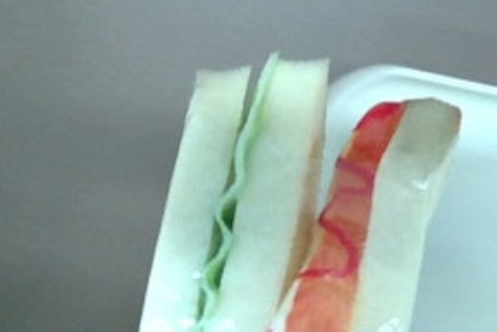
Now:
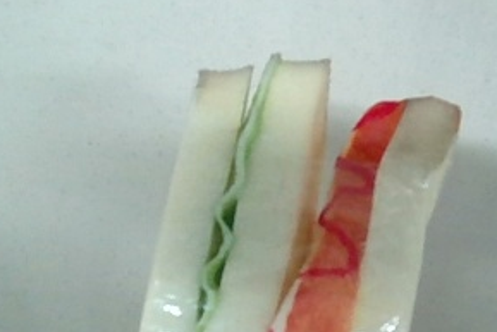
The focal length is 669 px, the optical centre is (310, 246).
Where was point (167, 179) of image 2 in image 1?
out of view
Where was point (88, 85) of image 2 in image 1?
[483, 216]
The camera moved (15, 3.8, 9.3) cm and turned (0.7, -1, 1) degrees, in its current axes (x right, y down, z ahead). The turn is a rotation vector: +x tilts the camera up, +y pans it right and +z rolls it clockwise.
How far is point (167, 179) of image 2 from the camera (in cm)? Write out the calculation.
Same point in image 1: out of view, so can't triangulate
Depth by eye: about 21.1 cm
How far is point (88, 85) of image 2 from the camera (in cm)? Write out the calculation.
Same point in image 1: (483, 216)
Lens distortion: small
With the camera's turn undone = (483, 216) rotated by (-0.7, 1, -1) degrees = (495, 221)
Parallax in x = 495 - 88 = 407 px
Pixels from centre = 495 - 310 = 185 px
Depth = (focal length * move right - pixels from centre * move ahead) / parallax = (669 * 15 - 185 * 9.3) / 407 = (10035 - 1720.5) / 407 = 8314.5 / 407 = 20.4 cm
